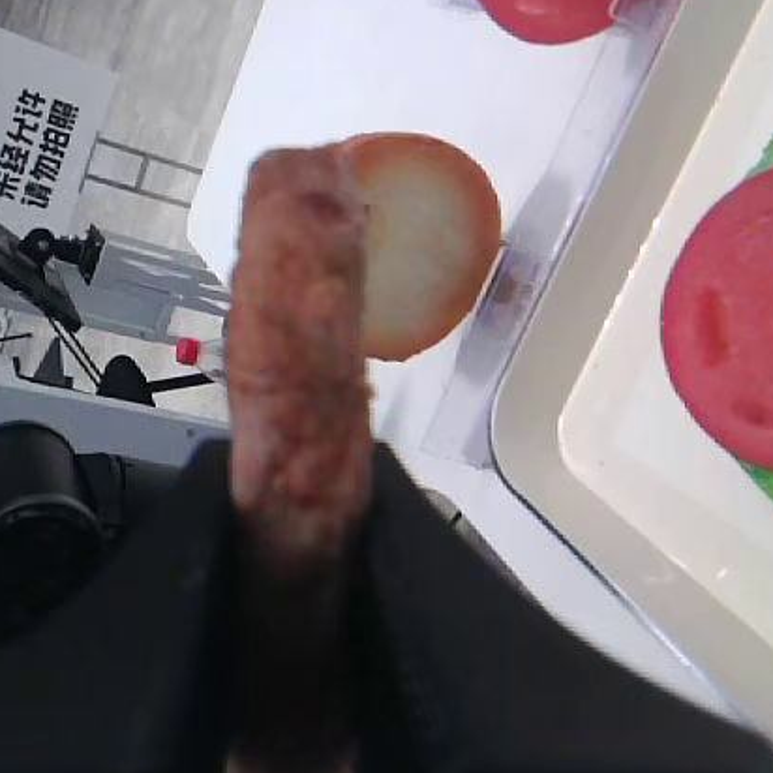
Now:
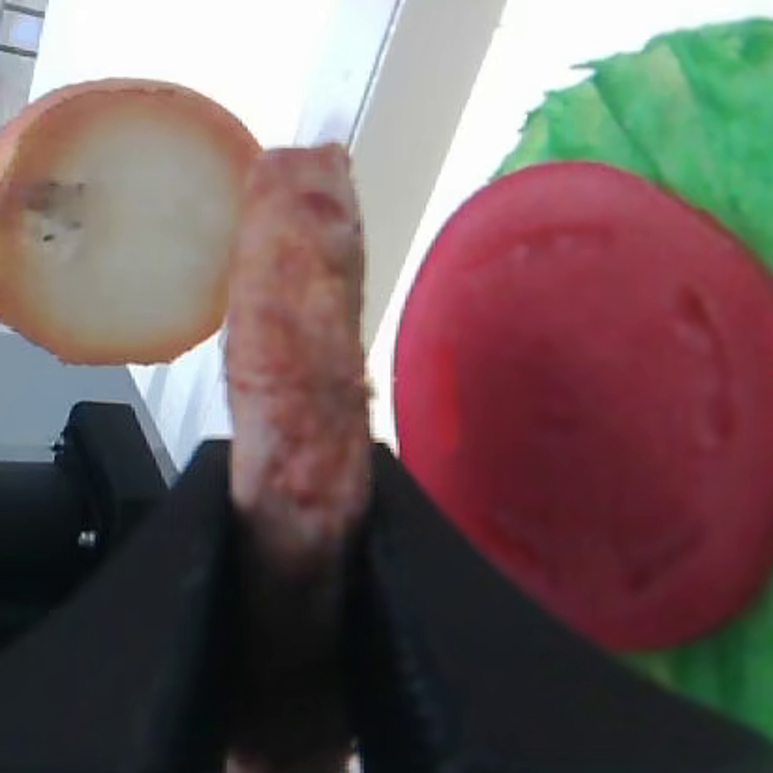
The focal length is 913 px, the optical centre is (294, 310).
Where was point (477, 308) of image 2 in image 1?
[738, 264]
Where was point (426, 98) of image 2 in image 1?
[658, 147]
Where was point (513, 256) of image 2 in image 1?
[770, 224]
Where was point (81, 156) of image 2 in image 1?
[372, 184]
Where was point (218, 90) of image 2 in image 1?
hidden
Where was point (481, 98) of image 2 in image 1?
[701, 148]
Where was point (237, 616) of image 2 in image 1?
on the gripper
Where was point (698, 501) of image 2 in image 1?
out of view
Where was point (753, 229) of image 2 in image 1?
out of view
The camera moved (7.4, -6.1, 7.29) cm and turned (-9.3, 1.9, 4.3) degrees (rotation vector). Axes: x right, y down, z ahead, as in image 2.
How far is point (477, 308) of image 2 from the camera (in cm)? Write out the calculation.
Match in image 1: (738, 264)
Lens distortion: small
Corrected for the turn = (738, 264) rotated by (9.3, -1.9, -4.3) degrees = (701, 82)
Shift in y = 82 − 308 = -226 px
Pixels from centre = 82 − 310 = -228 px
Depth = (focal length × move down − pixels from centre × move ahead) ÷ shift = (913 × (-6.1) − (-228) × 7.29) ÷ (-226) = (-5569.3 − (-1662.12)) ÷ (-226) = -3907.18 ÷ (-226) = 17.3 cm
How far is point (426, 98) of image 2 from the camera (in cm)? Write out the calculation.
Match in image 1: (658, 147)
Lens distortion: small
Corrected for the turn = (658, 147) rotated by (9.3, -1.9, -4.3) degrees = (620, -36)
Shift in x = 620 − 426 = 194 px
Pixels from centre = 620 − 294 = 326 px
Depth = (focal length × move right − pixels from centre × move ahead) ÷ shift = (913 × 7.4 − 326 × 7.29) ÷ 194 = (6756.2 − 2376.54) ÷ 194 = 4379.66 ÷ 194 = 22.6 cm
